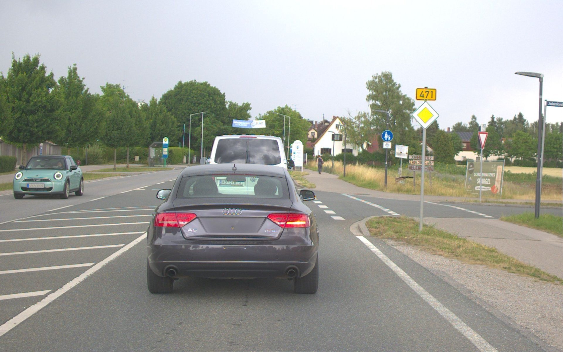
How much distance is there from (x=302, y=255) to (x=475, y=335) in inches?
74.9

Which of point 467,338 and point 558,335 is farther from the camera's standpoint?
point 558,335

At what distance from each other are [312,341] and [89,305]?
282 cm

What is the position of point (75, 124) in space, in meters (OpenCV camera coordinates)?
(-11.57, -2.71, 57.01)

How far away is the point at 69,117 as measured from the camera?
56.1m

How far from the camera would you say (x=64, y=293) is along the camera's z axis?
35.7ft

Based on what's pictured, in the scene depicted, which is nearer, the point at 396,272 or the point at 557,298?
the point at 557,298

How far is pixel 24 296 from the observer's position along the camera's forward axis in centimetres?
1064

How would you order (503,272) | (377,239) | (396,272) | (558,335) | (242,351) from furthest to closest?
(377,239) → (503,272) → (396,272) → (558,335) → (242,351)

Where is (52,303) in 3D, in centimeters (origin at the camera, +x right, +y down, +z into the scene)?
(-230, 132, 1019)

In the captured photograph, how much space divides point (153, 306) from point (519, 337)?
3.60 m

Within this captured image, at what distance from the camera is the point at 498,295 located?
1164cm

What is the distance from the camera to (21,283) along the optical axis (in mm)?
11706

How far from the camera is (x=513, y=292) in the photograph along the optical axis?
1195 cm

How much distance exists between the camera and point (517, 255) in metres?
18.0

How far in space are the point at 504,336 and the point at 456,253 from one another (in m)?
7.76

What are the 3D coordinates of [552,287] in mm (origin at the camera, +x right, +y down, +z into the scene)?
(3484, 1459, 12847)

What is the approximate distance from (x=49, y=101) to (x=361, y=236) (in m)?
39.0

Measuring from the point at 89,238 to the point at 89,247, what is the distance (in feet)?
6.22

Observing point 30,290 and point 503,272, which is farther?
point 503,272

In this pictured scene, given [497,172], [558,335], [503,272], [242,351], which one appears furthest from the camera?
[497,172]

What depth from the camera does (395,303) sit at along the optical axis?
34.1 feet

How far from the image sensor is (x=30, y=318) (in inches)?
366
